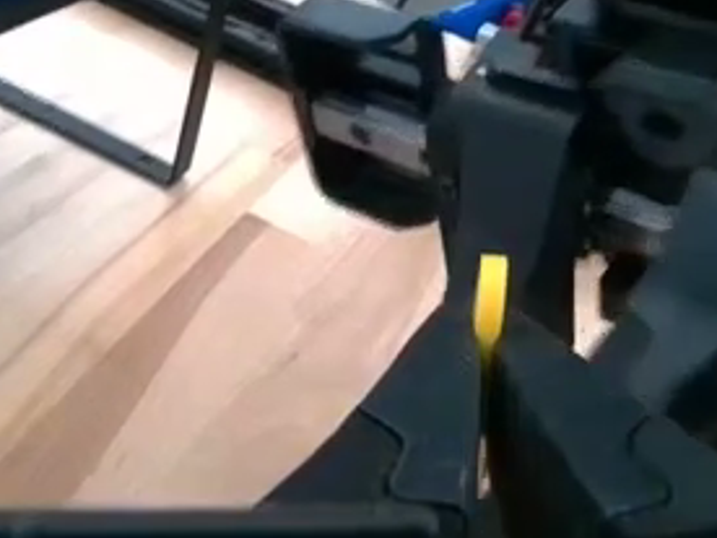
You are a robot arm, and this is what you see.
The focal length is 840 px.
[request] Relative to the camera, is the surface at <622, 6> farther off than the surface at <536, 357>? Yes or no?
[reply] yes
[request] Range to the surface at <390, 120>?
[reply] Approximately 185 millimeters.
[request] depth check: the surface at <596, 206> vs the surface at <102, 448>, which is farther
[reply] The surface at <102, 448> is more distant.
[request] how far away is the surface at <346, 217> from the camera in this shot
[reply] 421 millimeters.
[request] In this photo, does the surface at <450, 450> lie less than 53 millimeters from the point the shot was taken from? Yes or no?
[reply] no
